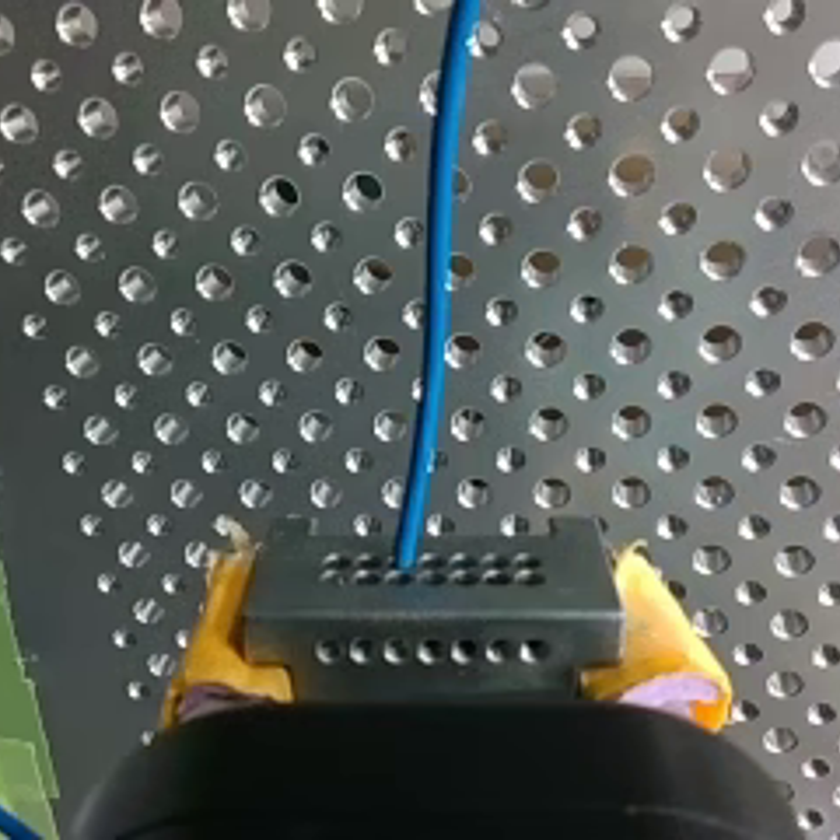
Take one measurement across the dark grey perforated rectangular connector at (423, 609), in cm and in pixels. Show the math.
True size ≈ 4.1 cm
Endpoints: (246, 609), (621, 609)
Size in the image = 621 − 246 = 375 px
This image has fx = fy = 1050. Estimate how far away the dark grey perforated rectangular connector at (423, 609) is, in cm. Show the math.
Depth = focal length × true size / size in the image = 1050 × 4.1 / 375 = 11.5 cm
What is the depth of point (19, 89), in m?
0.242
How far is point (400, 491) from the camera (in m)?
0.282
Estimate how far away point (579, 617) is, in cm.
11.3
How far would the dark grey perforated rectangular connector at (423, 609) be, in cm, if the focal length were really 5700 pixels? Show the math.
Depth = focal length × true size / size in the image = 5700 × 4.1 / 375 = 62.3 cm
